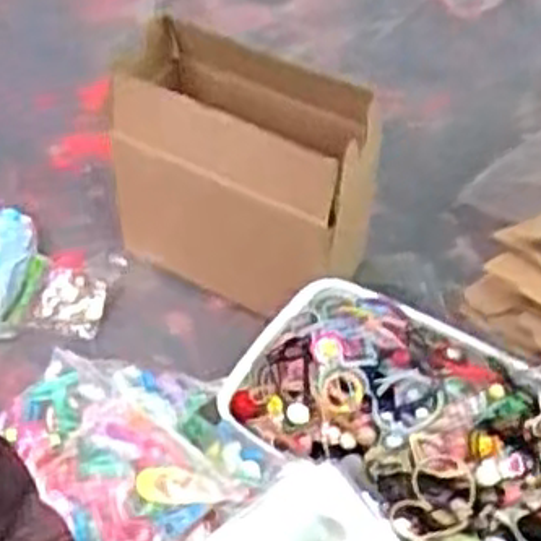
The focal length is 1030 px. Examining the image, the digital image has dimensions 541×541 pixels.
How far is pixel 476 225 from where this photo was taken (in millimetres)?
1060

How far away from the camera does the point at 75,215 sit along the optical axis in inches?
45.29

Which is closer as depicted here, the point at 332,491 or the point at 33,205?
the point at 332,491

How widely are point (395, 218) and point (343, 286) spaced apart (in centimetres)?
21.2

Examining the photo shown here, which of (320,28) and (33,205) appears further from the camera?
(320,28)

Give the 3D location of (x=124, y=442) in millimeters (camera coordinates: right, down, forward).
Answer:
(-92, 108, 640)

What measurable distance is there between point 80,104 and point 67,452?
60.1 cm

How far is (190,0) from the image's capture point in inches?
52.52

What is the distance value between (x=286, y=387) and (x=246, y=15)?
64.9cm

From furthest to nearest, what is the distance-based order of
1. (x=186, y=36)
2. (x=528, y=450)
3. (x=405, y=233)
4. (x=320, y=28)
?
(x=320, y=28) > (x=405, y=233) > (x=186, y=36) > (x=528, y=450)

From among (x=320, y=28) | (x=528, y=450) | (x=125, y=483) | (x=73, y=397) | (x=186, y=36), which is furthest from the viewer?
(x=320, y=28)

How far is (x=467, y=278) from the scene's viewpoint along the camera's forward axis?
1.04 meters

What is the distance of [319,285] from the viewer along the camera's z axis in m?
0.90

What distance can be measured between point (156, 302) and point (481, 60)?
1.900ft

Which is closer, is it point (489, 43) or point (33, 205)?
point (33, 205)

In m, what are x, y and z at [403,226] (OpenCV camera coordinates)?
(0.139, -0.045, 1.087)

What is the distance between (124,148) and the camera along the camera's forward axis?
92.3 cm

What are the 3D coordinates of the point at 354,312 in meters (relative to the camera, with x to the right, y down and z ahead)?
(0.073, 0.037, 0.896)

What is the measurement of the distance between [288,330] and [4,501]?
0.58 metres

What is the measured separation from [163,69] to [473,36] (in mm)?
539

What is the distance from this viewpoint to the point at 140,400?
680 mm

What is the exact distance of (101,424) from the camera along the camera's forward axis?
2.133 feet

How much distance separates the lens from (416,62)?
1307 mm
